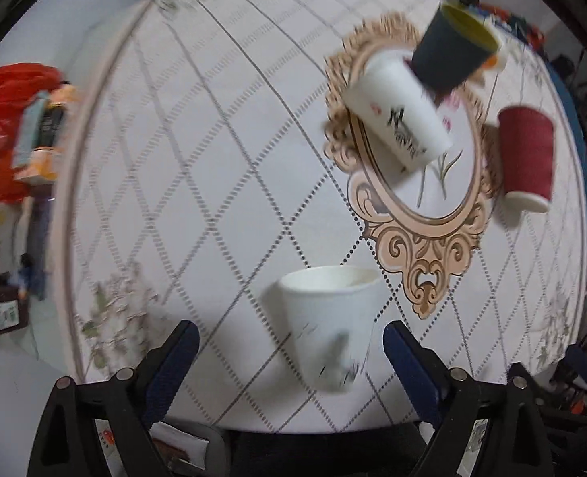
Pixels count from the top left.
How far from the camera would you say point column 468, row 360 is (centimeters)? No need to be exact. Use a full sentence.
The distance from the camera to point column 468, row 360 comes out to 21 centimeters.
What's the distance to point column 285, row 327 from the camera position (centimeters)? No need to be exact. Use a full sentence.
From the lens, point column 285, row 327 is about 21 centimeters away.
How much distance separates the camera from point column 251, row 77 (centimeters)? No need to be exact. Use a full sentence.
The picture puts point column 251, row 77 at a depth of 22 centimeters.
